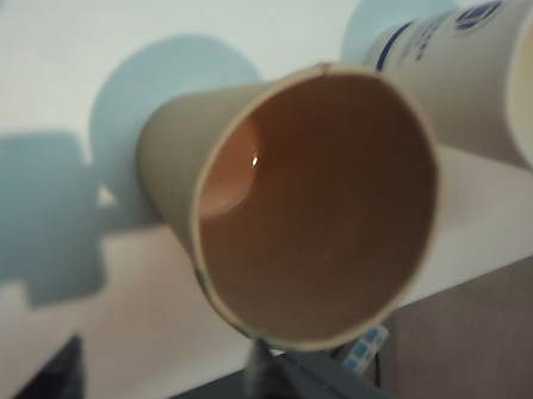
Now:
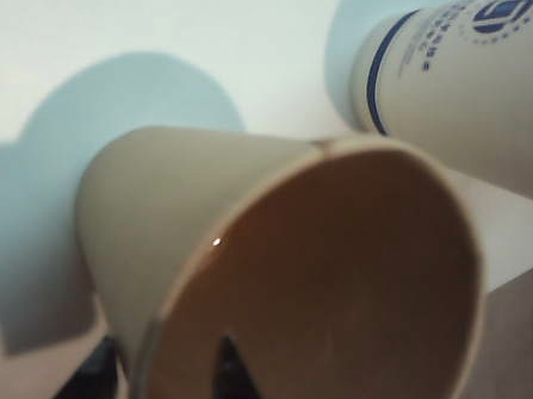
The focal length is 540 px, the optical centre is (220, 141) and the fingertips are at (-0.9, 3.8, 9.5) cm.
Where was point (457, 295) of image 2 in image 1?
[424, 201]
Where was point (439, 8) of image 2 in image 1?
[432, 16]
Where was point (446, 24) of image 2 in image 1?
[435, 26]
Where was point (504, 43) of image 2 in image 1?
[477, 34]
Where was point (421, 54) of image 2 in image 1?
[416, 48]
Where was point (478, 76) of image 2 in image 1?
[456, 60]
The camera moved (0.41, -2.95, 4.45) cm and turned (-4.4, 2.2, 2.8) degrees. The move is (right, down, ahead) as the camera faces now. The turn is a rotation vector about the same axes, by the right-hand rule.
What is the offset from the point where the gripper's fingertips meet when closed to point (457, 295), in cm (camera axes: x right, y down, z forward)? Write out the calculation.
Same point in image 1: (424, 201)
Lens distortion: small
Without the rotation = (424, 201) rotated by (4.4, -2.2, -2.8) degrees = (401, 149)
Shift in y = 149 - 295 = -146 px
Pixels from centre = 149 - 141 = 8 px
Depth = (focal length × move down - pixels from centre × move ahead) / shift = (540 × (-2.95) - 8 × 4.45) / (-146) = (-1593 - 35.6) / (-146) = -1628.6 / (-146) = 11.2 cm
Right of the camera = (x - centre x) × depth / focal length = (457 - 220) × 11.2 / 540 = 4.9 cm
Down from the camera = (y - centre y) × depth / focal length = (295 - 141) × 11.2 / 540 = 3.2 cm
From the fingertips = (right, down, depth) - fingertips = (4.9, 3.2, 11.2) - (-0.9, 3.8, 9.5) = (5.8, -0.6, 1.7) cm
Between the fingers? no
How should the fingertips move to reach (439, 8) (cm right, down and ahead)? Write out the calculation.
Same point in image 1: (432, 16)
Lens distortion: small
Without the rotation = (432, 16) rotated by (4.4, -2.2, -2.8) degrees = (405, -36)
Shift in y = -36 - 8 = -44 px
Pixels from centre = -36 - 141 = -177 px
Depth = (focal length × move down - pixels from centre × move ahead) / shift = (540 × (-2.95) - (-177) × 4.45) / (-44) = (-1593 - (-787.65)) / (-44) = -805.35 / (-44) = 18.3 cm
Right of the camera = (x - centre x) × depth / focal length = (439 - 220) × 18.3 / 540 = 7.4 cm
Down from the camera = (y - centre y) × depth / focal length = (8 - 141) × 18.3 / 540 = -4.5 cm
From the fingertips = (right, down, depth) - fingertips = (7.4, -4.5, 18.3) - (-0.9, 3.8, 9.5) = (8.3, -8.3, 8.8) cm
Between the fingers? no
